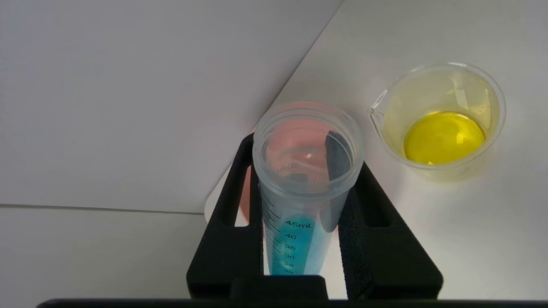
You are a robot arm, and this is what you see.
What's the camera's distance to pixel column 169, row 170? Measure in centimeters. 37 centimeters
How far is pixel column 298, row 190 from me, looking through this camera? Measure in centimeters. 9 centimeters
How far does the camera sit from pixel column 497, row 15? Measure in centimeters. 28 centimeters
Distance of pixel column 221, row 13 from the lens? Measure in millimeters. 290 millimeters
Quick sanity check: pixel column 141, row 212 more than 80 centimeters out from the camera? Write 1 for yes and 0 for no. 0
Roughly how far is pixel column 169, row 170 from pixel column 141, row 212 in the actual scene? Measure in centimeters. 8 centimeters
